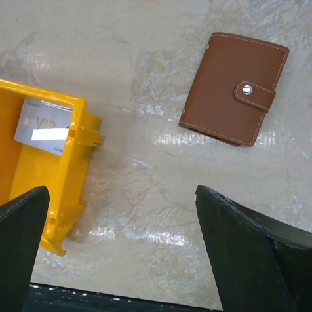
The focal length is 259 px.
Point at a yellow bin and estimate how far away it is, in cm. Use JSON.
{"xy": [71, 176], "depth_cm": 26.9}
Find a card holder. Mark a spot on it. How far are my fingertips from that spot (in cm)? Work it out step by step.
Where the fingertips would meet: pixel (120, 192), depth ≈ 14.9 cm
Card holder: pixel (233, 88), depth ≈ 26.2 cm
Ahead = object depth − fingertip depth = 26.2 − 14.9 = 11.3 cm
Right of the fingertips ≈ 11.4 cm
Down from the fingertips ≈ -9.2 cm
Distance = √(ahead² + right² + down²) = √(11.3² + 11.4² + (-9.2)²) = 18.5 cm
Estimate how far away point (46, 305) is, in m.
0.337
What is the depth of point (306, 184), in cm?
26.2
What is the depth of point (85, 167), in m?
0.311
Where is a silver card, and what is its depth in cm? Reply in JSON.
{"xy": [43, 125], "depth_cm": 30.4}
